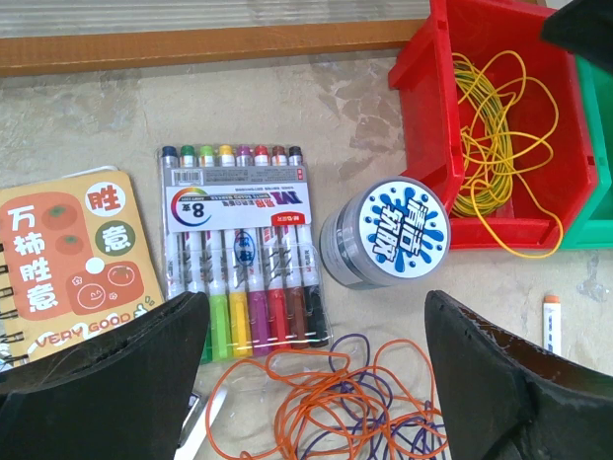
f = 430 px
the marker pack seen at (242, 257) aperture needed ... 9.4 centimetres
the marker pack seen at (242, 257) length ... 14.1 centimetres
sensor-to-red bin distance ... 31.7 centimetres
